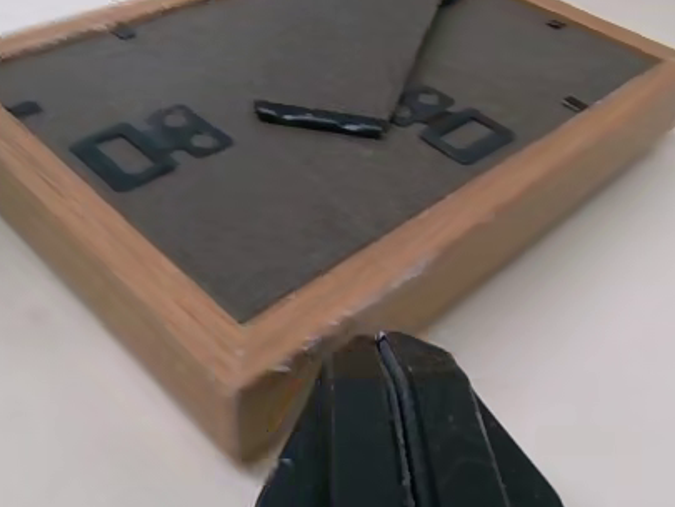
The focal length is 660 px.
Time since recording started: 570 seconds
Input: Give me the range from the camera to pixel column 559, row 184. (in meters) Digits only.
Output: 0.155
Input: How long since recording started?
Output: 570 seconds
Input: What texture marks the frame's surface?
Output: Wood grain
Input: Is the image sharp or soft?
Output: Soft and slightly blurry
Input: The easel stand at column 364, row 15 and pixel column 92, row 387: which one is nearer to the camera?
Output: pixel column 92, row 387
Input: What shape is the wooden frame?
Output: Rectangular
